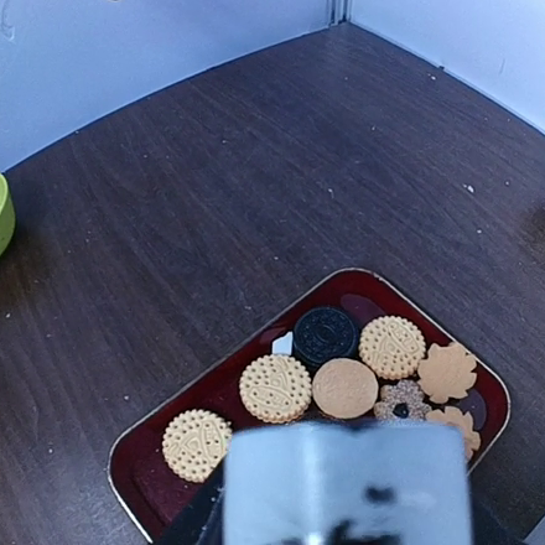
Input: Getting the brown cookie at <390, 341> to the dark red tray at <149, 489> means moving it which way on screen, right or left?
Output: left
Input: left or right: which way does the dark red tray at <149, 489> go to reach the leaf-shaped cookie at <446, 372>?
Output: right
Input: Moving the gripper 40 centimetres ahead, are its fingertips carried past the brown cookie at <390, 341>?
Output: yes
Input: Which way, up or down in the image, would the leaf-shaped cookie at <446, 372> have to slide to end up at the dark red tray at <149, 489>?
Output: down
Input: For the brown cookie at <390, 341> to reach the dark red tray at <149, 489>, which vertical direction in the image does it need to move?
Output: down
